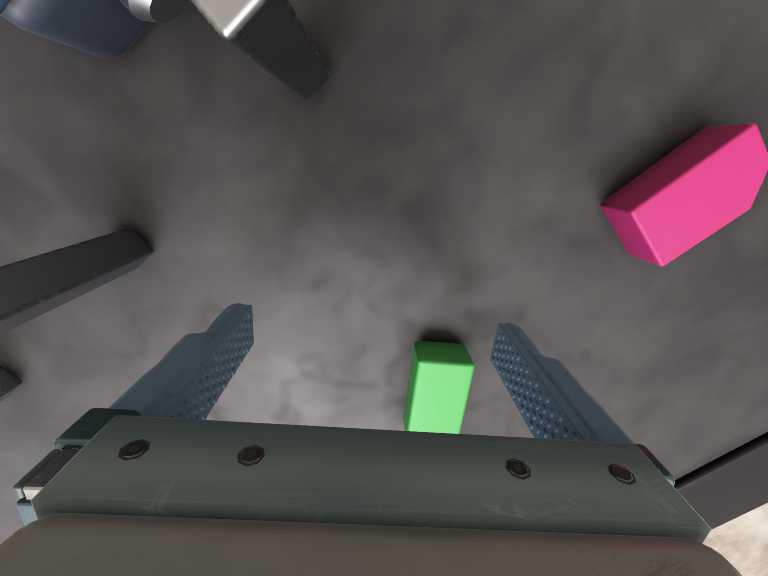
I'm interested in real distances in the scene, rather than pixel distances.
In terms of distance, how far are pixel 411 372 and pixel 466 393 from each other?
1.25 inches

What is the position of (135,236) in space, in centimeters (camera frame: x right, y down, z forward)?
(-12.1, -2.5, 17.1)

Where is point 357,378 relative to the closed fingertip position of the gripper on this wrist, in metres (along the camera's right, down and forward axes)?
(-0.012, 0.033, 0.046)

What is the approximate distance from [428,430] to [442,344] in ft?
0.158

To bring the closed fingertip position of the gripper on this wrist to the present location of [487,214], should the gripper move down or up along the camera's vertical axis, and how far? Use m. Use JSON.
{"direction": "up", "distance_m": 0.057}

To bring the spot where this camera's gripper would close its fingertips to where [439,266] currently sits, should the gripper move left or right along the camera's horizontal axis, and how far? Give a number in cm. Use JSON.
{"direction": "right", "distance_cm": 3.3}

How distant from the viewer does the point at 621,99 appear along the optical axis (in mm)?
159

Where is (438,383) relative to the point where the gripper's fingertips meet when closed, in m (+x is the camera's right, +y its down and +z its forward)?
(0.032, 0.029, 0.022)

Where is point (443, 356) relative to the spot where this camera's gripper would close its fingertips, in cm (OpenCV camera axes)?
(3.5, 1.5, 2.3)

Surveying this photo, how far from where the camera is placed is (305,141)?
16.1 cm

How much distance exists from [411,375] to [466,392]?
3.1cm

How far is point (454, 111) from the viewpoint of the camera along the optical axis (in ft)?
0.520

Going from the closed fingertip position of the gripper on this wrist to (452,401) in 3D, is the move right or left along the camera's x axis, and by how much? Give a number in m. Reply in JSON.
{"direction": "right", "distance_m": 0.041}

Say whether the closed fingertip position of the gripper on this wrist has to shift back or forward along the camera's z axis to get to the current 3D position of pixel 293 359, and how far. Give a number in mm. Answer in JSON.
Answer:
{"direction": "forward", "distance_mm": 40}

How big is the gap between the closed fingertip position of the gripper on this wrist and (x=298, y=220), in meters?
0.068

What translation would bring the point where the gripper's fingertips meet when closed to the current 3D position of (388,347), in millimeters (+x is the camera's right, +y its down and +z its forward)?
(6, 13, 39)

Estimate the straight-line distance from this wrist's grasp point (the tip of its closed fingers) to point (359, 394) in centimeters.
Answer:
6.7

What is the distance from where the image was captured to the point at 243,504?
0.056m

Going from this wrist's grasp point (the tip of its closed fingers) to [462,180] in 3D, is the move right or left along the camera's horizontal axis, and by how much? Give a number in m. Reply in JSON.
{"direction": "right", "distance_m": 0.042}

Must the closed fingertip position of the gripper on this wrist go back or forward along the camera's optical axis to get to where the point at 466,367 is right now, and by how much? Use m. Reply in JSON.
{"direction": "forward", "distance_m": 0.019}
